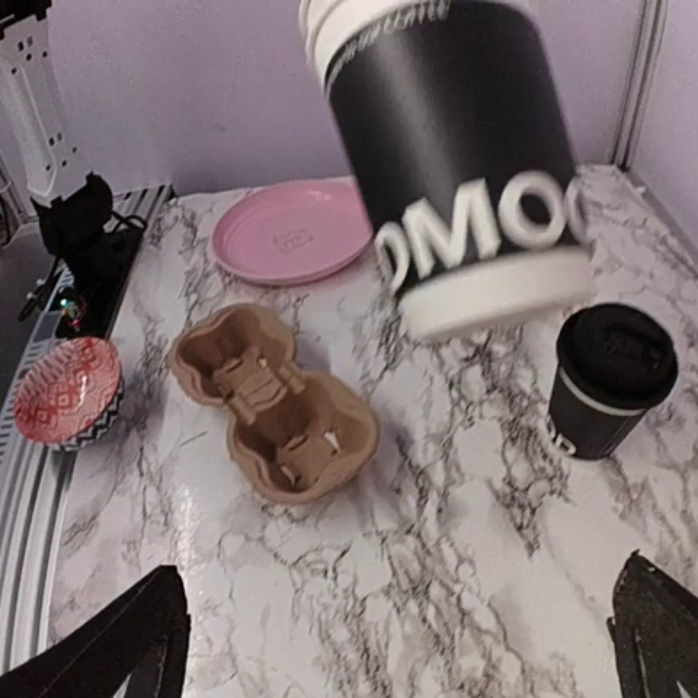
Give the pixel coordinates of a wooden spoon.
There isn't a wooden spoon in this view.
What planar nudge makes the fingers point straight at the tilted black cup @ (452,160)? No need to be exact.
1 cm to the right / 8 cm up
